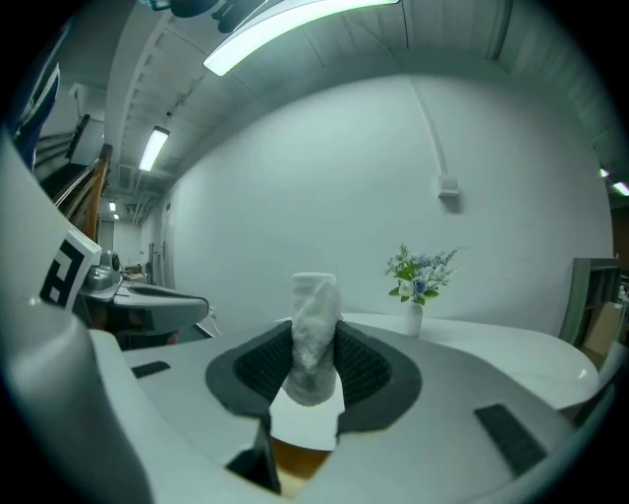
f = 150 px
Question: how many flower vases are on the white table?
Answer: there is one vase.

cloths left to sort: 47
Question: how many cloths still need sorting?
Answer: 47 cloths

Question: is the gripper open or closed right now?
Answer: it's partly closed, with its jaws gripping a whitish object.

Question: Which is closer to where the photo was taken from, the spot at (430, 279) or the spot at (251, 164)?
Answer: the spot at (430, 279)

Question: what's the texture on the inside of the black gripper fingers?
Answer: fine ridges

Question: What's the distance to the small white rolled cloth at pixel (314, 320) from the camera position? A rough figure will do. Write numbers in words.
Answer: nine centimetres

